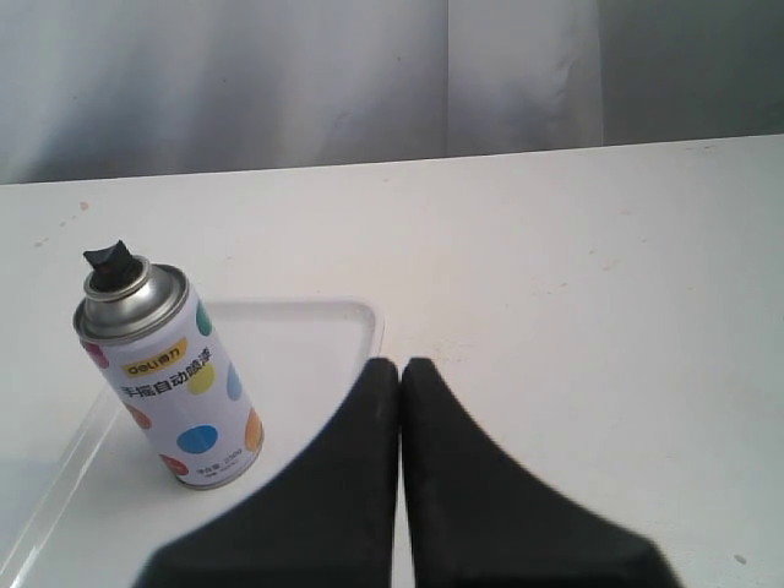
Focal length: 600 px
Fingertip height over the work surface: 0.225 metres
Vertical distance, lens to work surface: 0.327 metres
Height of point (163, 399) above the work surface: 0.088 metres
